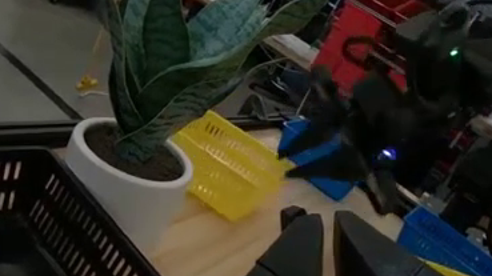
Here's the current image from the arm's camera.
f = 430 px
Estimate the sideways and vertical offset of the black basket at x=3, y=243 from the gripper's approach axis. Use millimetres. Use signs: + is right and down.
(-203, 95)
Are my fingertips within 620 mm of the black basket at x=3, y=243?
Yes.
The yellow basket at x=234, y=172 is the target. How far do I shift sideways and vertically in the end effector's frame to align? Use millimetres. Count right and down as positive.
(-71, 109)
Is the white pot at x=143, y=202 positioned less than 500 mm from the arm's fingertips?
Yes.
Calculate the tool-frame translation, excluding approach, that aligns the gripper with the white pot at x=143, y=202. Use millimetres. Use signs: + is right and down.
(-115, 75)
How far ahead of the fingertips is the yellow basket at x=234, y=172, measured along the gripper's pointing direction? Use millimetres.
314
